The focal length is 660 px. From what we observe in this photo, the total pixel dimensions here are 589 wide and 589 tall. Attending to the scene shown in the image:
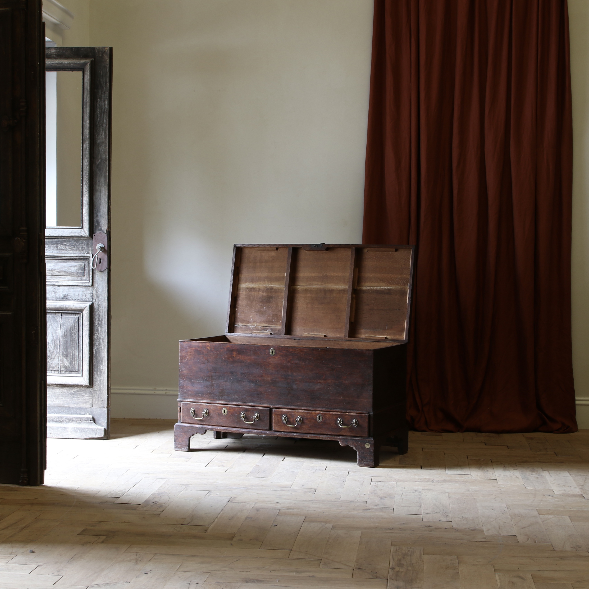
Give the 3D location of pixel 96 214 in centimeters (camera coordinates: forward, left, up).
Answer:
(387, 116, 47)

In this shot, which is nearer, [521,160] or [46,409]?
[46,409]

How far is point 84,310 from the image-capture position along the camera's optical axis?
388 cm

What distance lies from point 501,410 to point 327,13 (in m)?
2.73

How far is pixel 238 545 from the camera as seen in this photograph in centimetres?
225

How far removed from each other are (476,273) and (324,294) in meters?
0.99

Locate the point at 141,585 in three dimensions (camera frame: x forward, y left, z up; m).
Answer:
(1.95, 0.45, -0.86)

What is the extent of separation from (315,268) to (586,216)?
1721 mm

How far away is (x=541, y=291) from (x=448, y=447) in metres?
1.14

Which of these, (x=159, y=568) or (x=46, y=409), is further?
(x=46, y=409)

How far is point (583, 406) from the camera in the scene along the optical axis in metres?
4.10

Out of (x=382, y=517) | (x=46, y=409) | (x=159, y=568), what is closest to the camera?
(x=159, y=568)

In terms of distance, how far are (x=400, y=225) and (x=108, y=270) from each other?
1781mm

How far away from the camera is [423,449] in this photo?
11.9 feet

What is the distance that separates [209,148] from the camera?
4375 millimetres

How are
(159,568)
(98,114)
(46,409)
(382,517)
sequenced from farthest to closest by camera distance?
(98,114)
(46,409)
(382,517)
(159,568)

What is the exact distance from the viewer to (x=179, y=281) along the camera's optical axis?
174 inches

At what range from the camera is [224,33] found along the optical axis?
432 cm

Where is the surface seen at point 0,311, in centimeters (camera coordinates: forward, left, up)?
(290, 129, -7)

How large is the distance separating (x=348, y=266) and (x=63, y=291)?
1.68 m

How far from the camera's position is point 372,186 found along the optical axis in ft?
13.6

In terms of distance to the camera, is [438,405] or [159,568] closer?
[159,568]

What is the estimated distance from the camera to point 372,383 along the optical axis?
3.19m
